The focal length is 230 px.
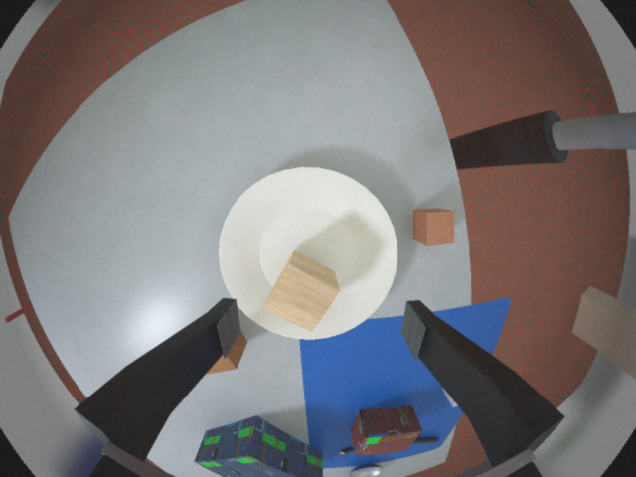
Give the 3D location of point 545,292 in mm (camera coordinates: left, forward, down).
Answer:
(-1733, 1107, 413)

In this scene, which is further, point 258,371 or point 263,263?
point 258,371

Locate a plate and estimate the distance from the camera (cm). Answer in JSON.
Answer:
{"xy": [316, 232], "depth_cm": 24.1}

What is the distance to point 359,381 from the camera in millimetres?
291

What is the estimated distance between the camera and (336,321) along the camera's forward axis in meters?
0.249

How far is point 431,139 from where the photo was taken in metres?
0.225

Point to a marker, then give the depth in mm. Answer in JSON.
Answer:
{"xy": [426, 440], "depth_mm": 333}

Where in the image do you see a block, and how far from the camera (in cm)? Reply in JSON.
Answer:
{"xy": [303, 291], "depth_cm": 19.7}

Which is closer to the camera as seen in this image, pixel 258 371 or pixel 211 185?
pixel 211 185

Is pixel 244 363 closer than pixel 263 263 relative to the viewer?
No

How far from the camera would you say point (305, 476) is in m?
0.253

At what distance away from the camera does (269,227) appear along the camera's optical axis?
23.9cm

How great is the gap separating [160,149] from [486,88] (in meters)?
1.466

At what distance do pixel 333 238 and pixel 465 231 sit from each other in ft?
0.555

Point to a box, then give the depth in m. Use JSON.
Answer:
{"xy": [385, 430], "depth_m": 0.260}

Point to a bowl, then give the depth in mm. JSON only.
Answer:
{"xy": [367, 471], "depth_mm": 368}

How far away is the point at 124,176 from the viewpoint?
0.225m

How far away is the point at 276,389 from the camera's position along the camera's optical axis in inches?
11.53

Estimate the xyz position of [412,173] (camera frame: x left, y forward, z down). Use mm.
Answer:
(-105, 233, -72)

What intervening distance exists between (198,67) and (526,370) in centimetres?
281.4

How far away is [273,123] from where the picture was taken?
220 millimetres

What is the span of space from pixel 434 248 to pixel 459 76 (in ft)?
3.925
